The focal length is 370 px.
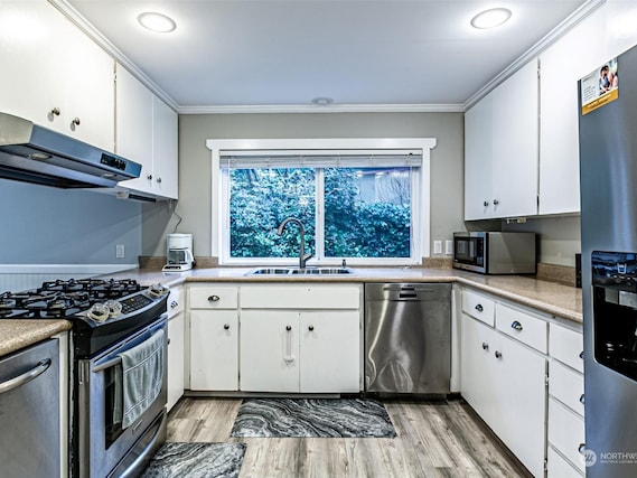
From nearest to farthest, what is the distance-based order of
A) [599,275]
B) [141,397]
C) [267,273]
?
[599,275] < [141,397] < [267,273]

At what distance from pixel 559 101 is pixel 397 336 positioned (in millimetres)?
1666

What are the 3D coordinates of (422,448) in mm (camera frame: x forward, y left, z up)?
(2047, -567, -1145)

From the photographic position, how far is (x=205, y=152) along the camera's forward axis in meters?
3.14

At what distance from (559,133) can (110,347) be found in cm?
235

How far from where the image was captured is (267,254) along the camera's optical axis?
327 centimetres

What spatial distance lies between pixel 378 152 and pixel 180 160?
5.57ft

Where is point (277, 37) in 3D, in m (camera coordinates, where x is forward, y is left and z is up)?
(2.01, 0.23, 1.10)

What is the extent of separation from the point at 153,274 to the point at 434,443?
212 centimetres

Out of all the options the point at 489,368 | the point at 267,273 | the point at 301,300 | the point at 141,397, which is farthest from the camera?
the point at 267,273

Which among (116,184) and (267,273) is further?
(267,273)

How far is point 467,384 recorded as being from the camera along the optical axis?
8.07ft

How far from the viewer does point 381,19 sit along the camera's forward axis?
1.87 metres

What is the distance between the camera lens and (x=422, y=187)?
126 inches

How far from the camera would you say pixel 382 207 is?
328 centimetres

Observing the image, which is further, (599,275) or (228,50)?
(228,50)

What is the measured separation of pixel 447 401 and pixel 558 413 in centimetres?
117

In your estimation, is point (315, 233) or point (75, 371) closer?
point (75, 371)

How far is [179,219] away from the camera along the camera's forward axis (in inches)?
124

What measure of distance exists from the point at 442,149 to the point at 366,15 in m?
1.62

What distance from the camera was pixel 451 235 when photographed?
10.5 feet

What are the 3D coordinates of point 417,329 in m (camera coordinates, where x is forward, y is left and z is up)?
(2.56, -0.67, -0.62)

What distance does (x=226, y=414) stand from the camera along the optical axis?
238 centimetres
